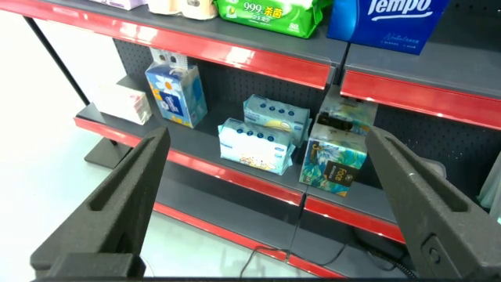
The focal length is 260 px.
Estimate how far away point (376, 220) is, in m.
0.65
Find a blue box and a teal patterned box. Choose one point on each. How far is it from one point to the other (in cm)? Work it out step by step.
Blue box: pixel (174, 82), depth ≈ 72.9 cm
Teal patterned box: pixel (337, 150), depth ≈ 57.6 cm
Offset across the image ≈ 45.1 cm
Depth offset = 72.9 - 57.6 = 15.3 cm
Distance = √(offset across the image² + depth offset²) = √(45.1² + 15.3²) = 47.6 cm
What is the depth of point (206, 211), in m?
1.03
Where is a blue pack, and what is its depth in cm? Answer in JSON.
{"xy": [390, 24], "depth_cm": 40.8}
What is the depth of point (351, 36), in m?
0.44
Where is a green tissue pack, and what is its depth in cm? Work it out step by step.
Position in the image: (290, 16)
Opposite edges: (225, 19), (321, 19)
Size in pixels = 321 - 225 = 96 px
Physical size ≈ 18.1 cm
Distance = focal length · physical size / size in pixels = 260 · 18.1 / 96 = 49.0 cm
